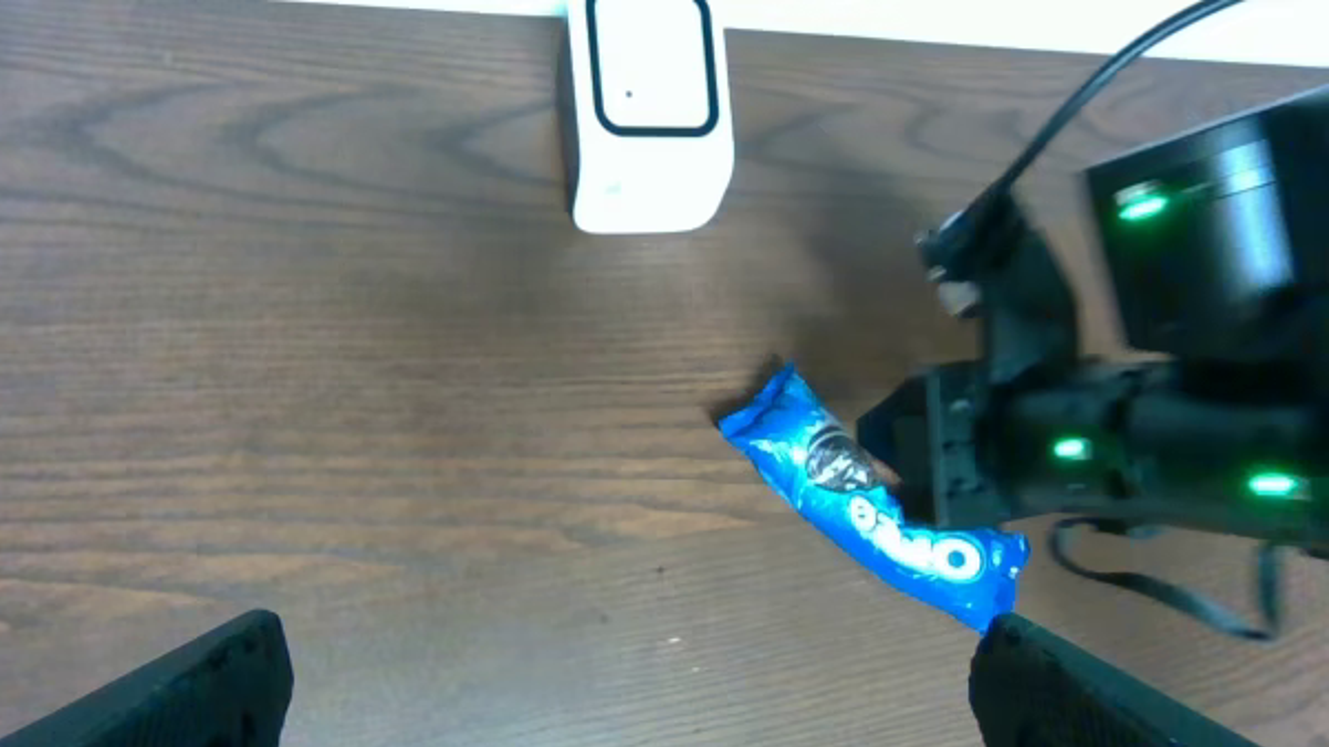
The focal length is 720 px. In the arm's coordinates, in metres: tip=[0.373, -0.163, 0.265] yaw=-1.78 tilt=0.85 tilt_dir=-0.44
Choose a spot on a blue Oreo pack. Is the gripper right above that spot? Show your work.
Blue Oreo pack: at (954, 566)
Going straight down, the gripper lands at: (477, 667)
Offset right in the picture ≈ 0.242 m
Offset up in the picture ≈ 0.052 m
Picture right, in the arm's axes = (cos(yaw), sin(yaw)) = (cos(-1.78), sin(-1.78)) = (-0.208, -0.978)
Picture up, in the arm's axes = (-sin(yaw), cos(yaw)) = (0.978, -0.208)
Move = offset right * picture right + offset up * picture up = 0.242 * (-0.208, -0.978) + 0.052 * (0.978, -0.208) = (0.001, -0.247) m
Goal = tip + move = (0.373, -0.163) + (0.001, -0.247) = (0.374, -0.410) m
Distance to move = sqrt(0.001^2 + (-0.247)^2) = 0.247 m
Lined up (within 0.02 m)? 0.247 >= 0.02, so no
